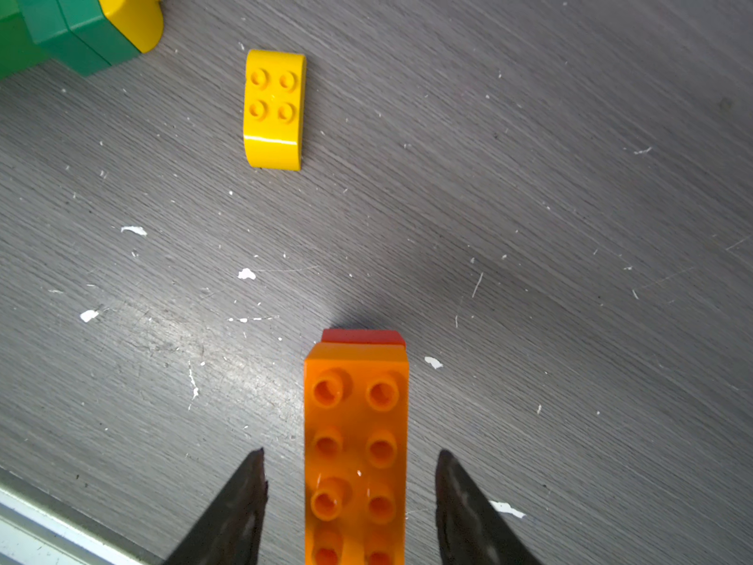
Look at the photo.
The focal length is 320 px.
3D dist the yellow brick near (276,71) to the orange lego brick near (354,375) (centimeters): 16.5
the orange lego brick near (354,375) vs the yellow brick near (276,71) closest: orange lego brick
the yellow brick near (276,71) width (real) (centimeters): 3.2
